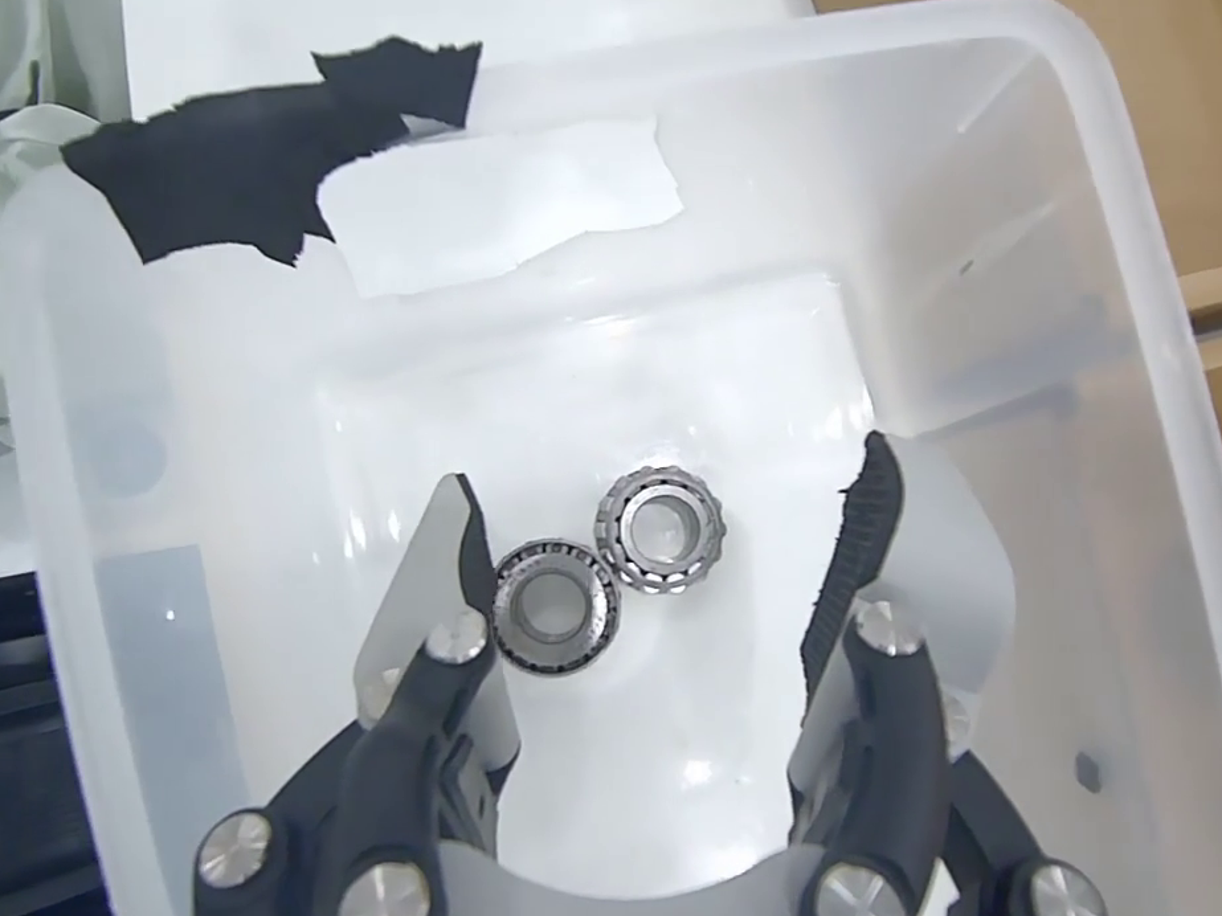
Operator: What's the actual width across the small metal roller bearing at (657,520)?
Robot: 3.7 cm
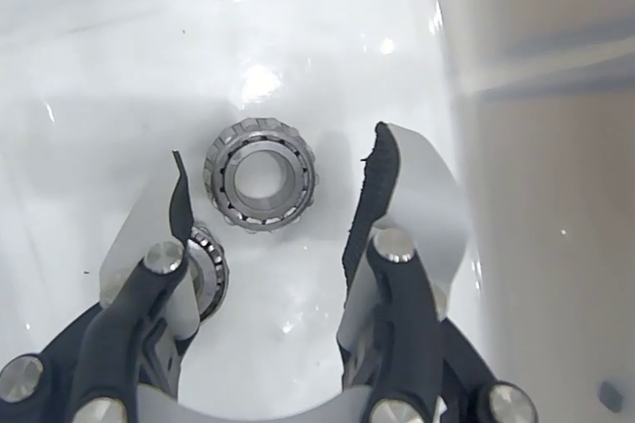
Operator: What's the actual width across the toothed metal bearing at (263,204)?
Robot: 3.5 cm
